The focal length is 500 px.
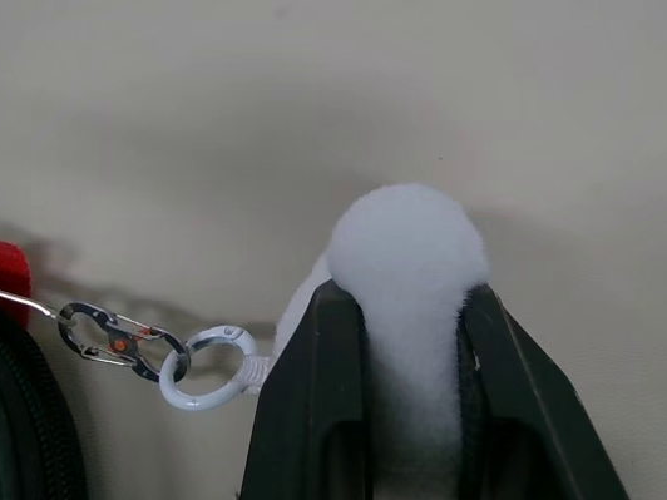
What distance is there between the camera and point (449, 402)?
6.8cm

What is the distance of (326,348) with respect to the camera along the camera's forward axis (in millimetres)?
65

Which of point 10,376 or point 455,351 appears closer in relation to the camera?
point 455,351

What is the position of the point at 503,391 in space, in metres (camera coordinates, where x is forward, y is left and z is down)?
(0.060, -0.021, 0.017)

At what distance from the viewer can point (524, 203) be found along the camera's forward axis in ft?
0.37

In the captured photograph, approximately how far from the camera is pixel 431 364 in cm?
6.9

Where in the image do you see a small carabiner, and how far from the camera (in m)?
(108, 331), 0.121 m

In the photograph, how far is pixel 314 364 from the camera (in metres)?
0.06

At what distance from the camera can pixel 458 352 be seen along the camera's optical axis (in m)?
0.07

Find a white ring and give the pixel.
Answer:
(208,369)

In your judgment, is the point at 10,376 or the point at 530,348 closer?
the point at 530,348

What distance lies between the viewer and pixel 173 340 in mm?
117

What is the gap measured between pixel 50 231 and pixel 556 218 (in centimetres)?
13.2

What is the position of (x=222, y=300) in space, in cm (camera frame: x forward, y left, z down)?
(12.5, 2.8, 1.2)

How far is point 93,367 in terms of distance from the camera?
0.13 meters

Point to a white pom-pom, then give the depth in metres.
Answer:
(410, 234), 0.077 metres

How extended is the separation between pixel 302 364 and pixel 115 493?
3.10 inches

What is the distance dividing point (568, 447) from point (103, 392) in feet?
0.36
